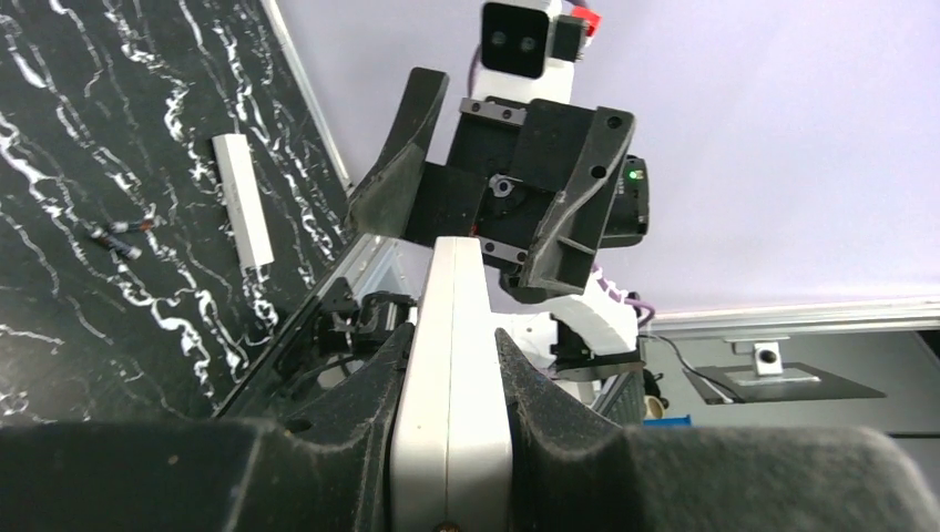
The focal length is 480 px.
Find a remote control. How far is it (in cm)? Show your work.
Pixel: (452, 366)
Edge pixels: (404, 384), (501, 384)
Size in pixels = 501 − 404 = 97 px
Real size ≈ 1.8 cm
Distance = focal length × real size / size in pixels = 480 × 1.8 / 97 = 8.9 cm
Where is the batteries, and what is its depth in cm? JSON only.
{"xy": [118, 245], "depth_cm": 41.7}
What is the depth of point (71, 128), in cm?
39.8
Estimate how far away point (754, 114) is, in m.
0.644
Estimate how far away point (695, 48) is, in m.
0.614
